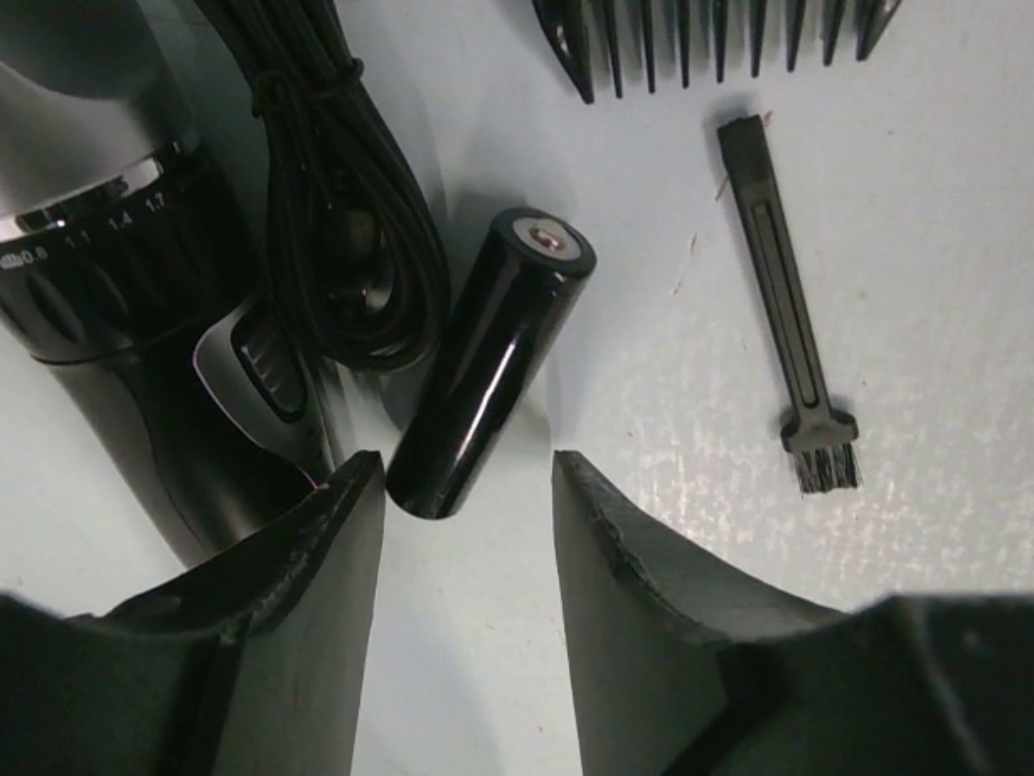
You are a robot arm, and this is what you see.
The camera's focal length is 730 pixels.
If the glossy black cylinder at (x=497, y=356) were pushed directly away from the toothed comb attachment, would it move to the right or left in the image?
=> left
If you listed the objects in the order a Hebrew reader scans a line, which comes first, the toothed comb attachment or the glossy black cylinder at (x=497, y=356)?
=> the toothed comb attachment
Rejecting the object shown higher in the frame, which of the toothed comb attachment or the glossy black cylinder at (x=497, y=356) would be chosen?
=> the glossy black cylinder
